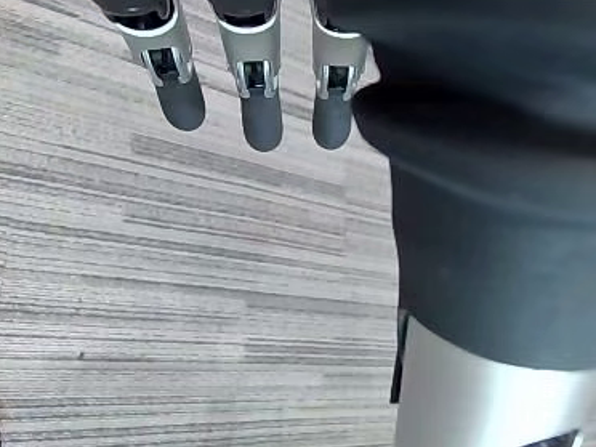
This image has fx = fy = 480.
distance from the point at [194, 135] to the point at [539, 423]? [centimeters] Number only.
61.3

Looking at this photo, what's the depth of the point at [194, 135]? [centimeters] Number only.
64.7

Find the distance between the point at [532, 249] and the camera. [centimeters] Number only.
6.1

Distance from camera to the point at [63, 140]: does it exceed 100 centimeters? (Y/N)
N

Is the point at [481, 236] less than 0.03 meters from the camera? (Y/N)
N

